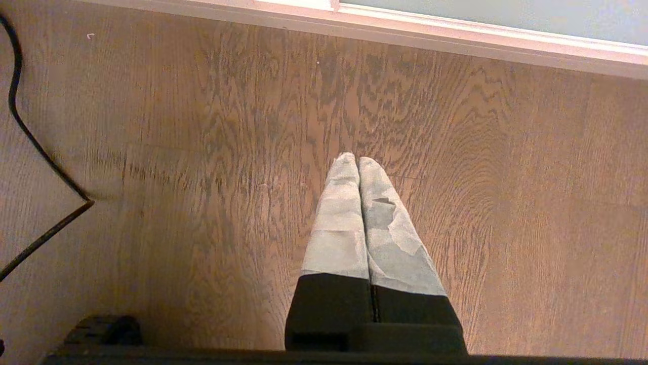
From the camera, how far is the floor seen at <455, 202>?
A) 60.1 centimeters
B) 98.7 centimeters
A
Depth-wise, how much farther is the point at <306, 34> than the point at <511, 28>?
A) 5.3 centimeters
B) 9.0 centimeters
C) 15.3 centimeters
B
How far does the point at <617, 239> lie from the point of view of this shot?
A) 104.0 centimeters
B) 37.1 centimeters
C) 62.1 centimeters
D) 174.3 centimeters
C
